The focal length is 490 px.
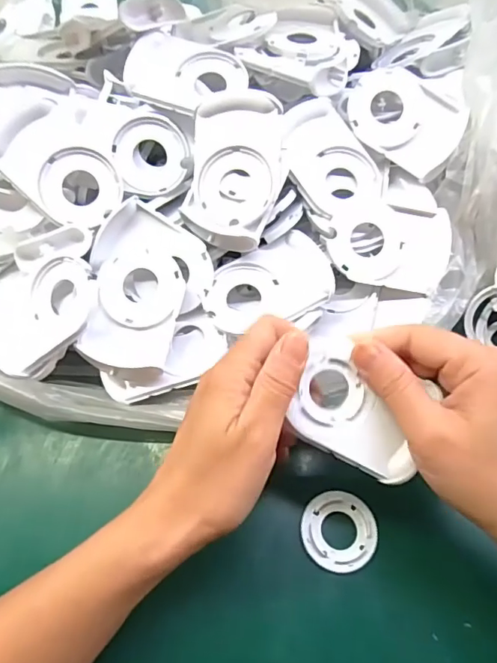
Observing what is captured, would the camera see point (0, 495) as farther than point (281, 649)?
Yes

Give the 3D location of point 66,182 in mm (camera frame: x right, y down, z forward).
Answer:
(-123, -101, 334)

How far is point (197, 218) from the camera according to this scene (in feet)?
1.090

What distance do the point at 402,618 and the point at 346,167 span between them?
285mm

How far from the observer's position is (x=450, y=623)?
27.8 cm

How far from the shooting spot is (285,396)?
240 mm

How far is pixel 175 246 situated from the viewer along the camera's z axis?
0.327 metres

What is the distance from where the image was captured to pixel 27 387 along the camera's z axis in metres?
0.308

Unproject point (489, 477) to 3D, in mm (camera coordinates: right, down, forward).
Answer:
(107, 65, 220)

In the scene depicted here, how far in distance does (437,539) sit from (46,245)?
30.6 centimetres

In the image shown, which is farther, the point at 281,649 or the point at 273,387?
the point at 281,649

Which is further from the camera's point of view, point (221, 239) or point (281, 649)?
point (221, 239)

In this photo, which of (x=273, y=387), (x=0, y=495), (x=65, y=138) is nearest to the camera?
(x=273, y=387)

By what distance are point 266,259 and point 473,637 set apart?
25.4 cm

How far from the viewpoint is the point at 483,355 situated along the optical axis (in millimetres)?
236

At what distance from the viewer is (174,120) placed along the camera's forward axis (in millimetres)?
351

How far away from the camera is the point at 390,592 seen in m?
0.284

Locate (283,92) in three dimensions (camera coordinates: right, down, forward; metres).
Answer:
(0.026, -0.182, 0.377)

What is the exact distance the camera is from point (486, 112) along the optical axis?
0.330 metres

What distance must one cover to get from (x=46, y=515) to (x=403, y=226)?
0.293 m

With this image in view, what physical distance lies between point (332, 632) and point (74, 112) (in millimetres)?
356

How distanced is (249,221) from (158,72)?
136mm

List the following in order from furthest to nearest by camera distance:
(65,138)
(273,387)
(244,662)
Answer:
(65,138) → (244,662) → (273,387)
